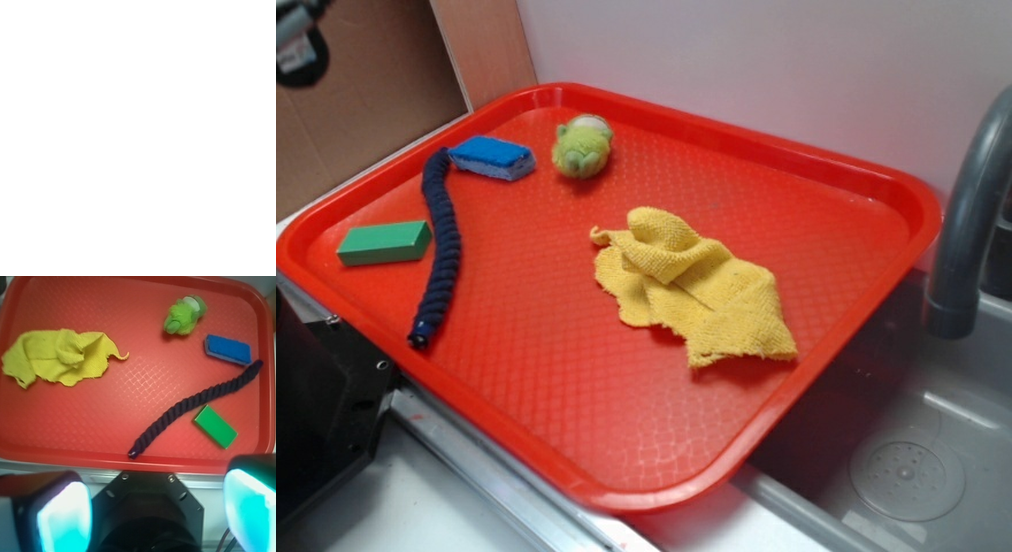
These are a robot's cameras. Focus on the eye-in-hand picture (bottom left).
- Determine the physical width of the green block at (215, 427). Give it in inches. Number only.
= 1.2
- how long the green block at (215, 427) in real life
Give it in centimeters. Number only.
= 6.3
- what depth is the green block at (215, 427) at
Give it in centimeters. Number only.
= 26.4
